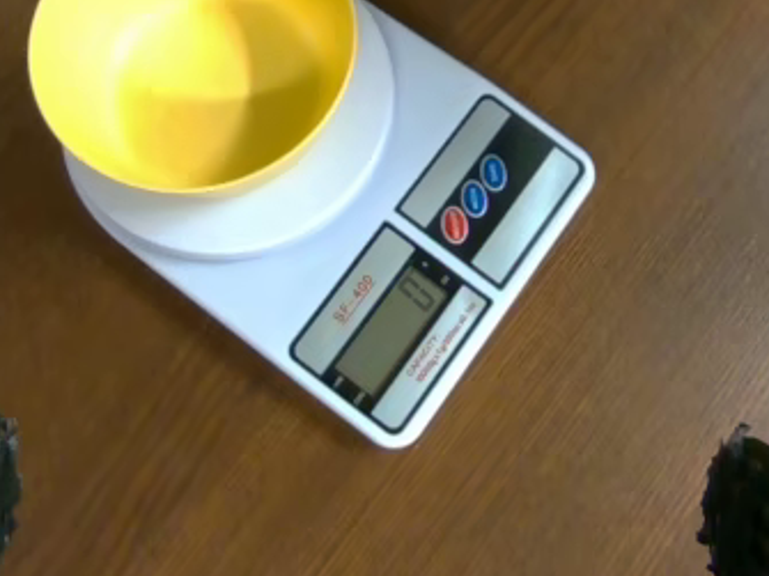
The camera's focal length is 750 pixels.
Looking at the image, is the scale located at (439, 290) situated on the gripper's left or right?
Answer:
Right, judging by the image.
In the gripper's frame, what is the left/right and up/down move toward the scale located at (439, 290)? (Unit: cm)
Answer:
Shift 2.8 cm to the right and 9.5 cm down.
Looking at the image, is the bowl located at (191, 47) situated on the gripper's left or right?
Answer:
Left, judging by the image.
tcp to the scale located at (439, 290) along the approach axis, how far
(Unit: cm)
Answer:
Something like 19.3 cm.
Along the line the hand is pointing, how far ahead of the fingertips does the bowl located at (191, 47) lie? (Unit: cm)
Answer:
About 24.3 cm.
